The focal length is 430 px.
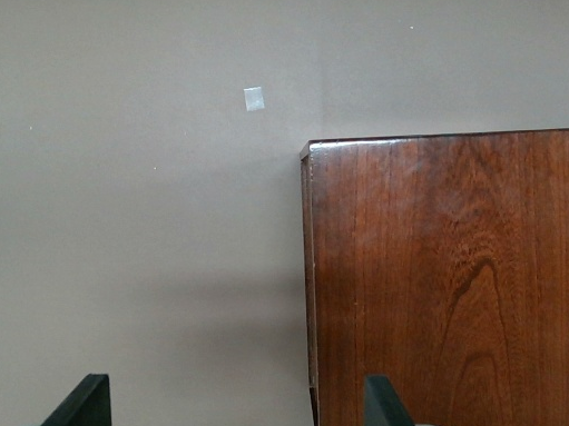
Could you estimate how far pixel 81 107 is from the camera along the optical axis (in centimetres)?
58.5

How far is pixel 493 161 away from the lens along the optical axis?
390 mm

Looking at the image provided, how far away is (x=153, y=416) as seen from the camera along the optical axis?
62.4 cm

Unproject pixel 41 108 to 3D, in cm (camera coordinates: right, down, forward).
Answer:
(-33.8, -14.6, 58.4)

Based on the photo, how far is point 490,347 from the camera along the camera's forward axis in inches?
15.93

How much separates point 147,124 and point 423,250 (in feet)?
1.32

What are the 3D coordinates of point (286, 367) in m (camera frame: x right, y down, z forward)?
(0.003, 0.225, 0.622)

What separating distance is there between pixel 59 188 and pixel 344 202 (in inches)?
16.70

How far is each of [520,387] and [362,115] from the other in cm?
36.9

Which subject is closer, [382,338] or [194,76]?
[382,338]

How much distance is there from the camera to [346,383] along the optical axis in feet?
1.33

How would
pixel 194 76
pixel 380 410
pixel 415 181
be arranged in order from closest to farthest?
pixel 380 410, pixel 415 181, pixel 194 76

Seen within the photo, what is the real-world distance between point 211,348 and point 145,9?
1.576 feet

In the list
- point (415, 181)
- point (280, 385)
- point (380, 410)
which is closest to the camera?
point (380, 410)

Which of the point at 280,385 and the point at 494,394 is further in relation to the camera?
the point at 280,385

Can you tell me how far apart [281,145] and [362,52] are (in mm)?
164

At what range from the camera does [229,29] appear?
0.58 meters

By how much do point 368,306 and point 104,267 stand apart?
39.3cm

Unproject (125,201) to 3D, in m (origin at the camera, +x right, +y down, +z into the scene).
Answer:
(-0.224, -0.016, 0.597)

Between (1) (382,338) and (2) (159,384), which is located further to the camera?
(2) (159,384)

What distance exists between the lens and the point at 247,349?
61.8cm

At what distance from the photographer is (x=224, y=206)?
601 millimetres

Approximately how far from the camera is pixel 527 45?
1.939 ft
